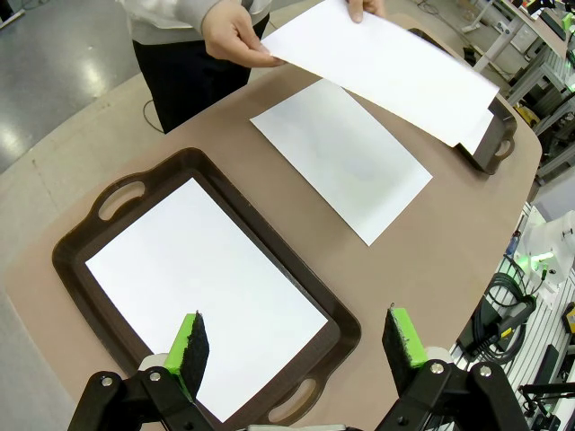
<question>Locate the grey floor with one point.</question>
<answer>column 44, row 100</answer>
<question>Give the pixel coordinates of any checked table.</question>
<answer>Not found</answer>
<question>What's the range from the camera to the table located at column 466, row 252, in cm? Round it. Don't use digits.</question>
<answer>Fifty-four centimetres</answer>
